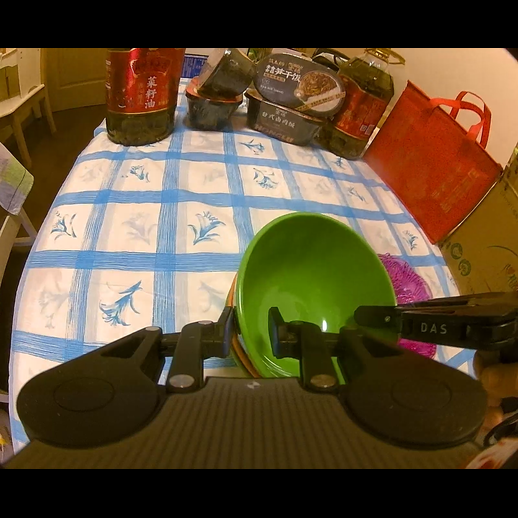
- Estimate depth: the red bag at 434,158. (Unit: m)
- 0.425 m
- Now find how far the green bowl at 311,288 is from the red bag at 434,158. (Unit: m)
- 0.501 m
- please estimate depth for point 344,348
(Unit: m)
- 0.089 m
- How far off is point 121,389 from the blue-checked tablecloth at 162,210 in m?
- 0.321 m
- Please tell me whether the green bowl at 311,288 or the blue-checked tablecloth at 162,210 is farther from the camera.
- The blue-checked tablecloth
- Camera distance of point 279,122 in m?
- 0.505 m
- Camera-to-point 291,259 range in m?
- 0.217 m
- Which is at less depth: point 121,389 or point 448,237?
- Point 121,389
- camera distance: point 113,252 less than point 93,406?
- No
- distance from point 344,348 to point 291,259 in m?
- 0.132 m
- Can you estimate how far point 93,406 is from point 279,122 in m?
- 0.586 m
